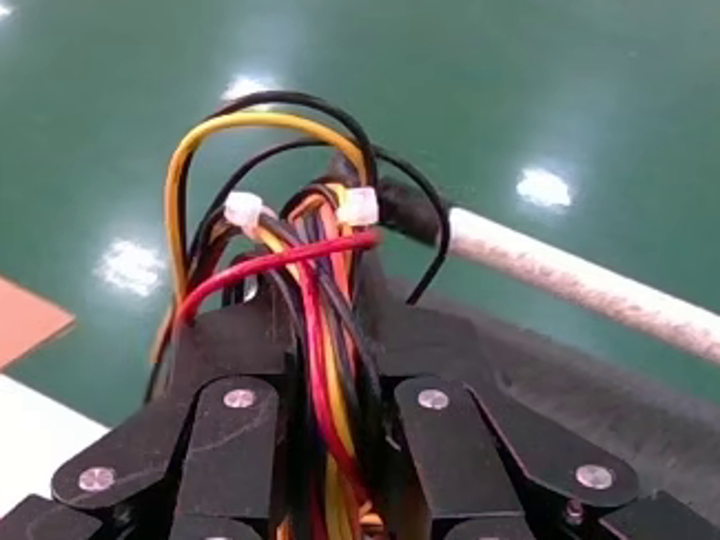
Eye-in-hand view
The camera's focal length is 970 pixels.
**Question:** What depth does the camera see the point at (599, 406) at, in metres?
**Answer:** 0.597

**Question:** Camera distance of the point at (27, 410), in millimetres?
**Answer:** 745

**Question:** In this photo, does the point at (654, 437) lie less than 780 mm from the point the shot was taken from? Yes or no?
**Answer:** Yes

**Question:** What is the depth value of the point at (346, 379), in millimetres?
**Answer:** 132

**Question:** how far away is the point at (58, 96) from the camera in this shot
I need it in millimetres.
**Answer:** 2068

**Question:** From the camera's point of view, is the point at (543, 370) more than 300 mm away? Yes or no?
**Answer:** Yes

